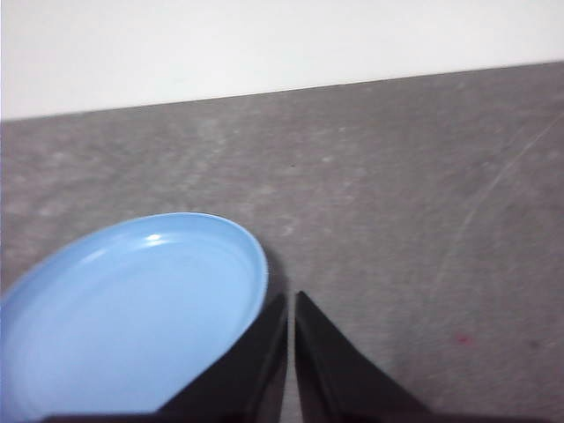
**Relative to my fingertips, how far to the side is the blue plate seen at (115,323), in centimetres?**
left by 12.5

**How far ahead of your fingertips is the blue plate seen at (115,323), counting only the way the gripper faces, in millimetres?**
133

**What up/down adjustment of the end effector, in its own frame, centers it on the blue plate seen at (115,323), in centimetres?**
down by 10.7

